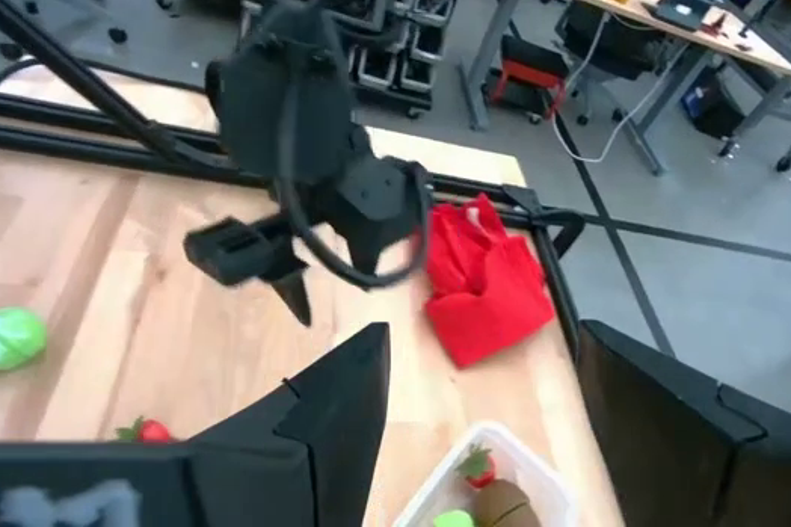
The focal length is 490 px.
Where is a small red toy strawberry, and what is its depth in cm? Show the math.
Position in the image: (479, 468)
Opposite edges: (468, 484), (490, 451)
Apparent size = √((490 - 468)² + (484 - 451)²) = 40 px
Actual size ≈ 3.6 cm
Depth = focal length × actual size / apparent size = 490 × 3.6 / 40 = 44.1 cm
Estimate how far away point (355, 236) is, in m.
0.312
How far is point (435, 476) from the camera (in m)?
0.443
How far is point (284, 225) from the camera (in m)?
0.319
